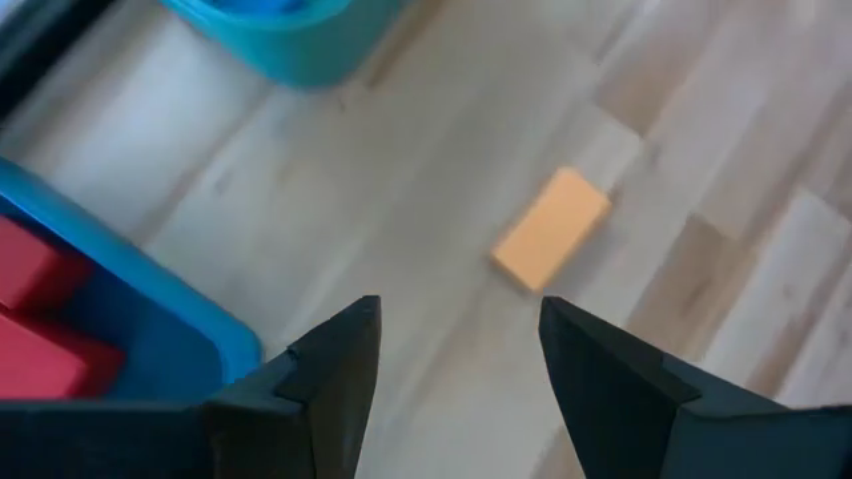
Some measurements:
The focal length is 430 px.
1. If tape were laid horizontally from the left edge of the picture, which would it reach using less tape, the orange block near <569, 208> or the red block near <45, 270>?
the red block
2. Suppose the image were accidentally flipped horizontally. Would the orange block near <569, 208> then show up to the right or left of the red block near <45, 270>?
left
